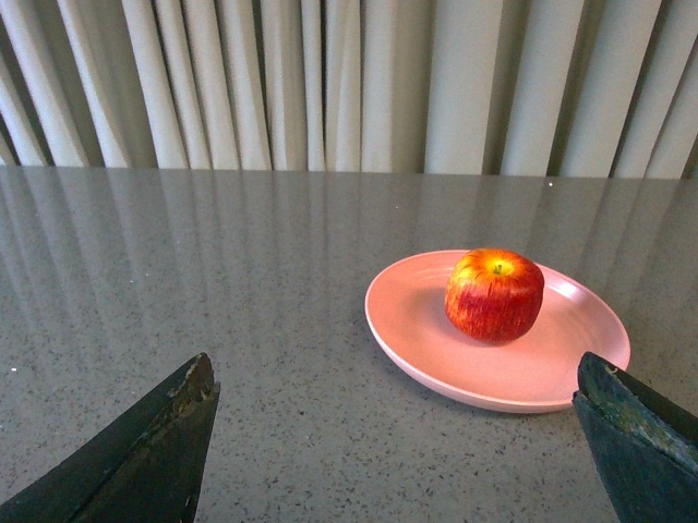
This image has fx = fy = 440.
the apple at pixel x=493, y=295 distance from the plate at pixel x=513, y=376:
61 millimetres
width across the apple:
68 millimetres
